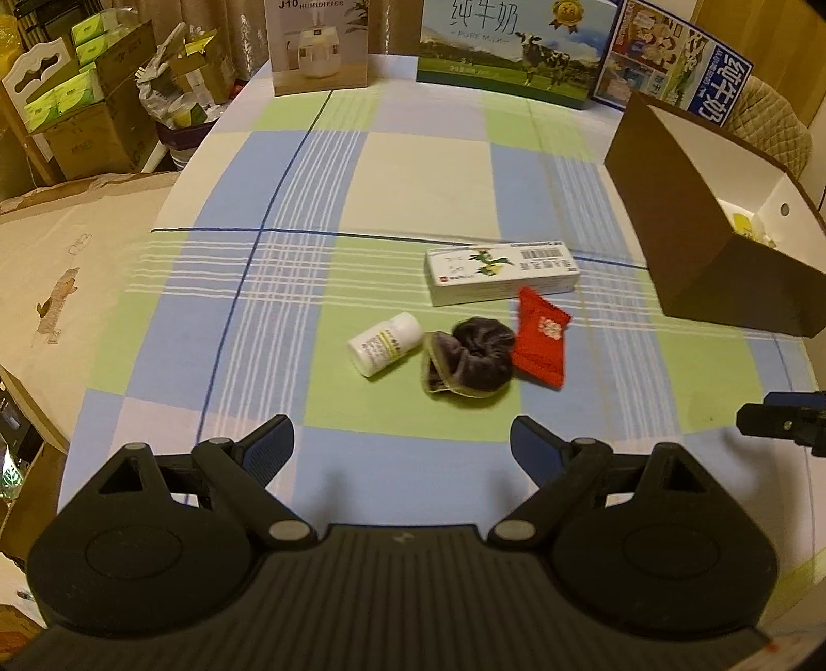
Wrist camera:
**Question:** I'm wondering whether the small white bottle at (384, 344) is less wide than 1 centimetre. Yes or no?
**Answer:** No.

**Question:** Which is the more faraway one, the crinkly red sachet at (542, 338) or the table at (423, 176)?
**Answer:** The table is deeper.

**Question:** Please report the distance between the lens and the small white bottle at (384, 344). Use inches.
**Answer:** Roughly 9.8 inches from the viewpoint.

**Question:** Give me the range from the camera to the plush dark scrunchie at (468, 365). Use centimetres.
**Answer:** Around 23.2 centimetres.

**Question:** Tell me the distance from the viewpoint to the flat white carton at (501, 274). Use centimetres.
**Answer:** It's about 28.6 centimetres away.

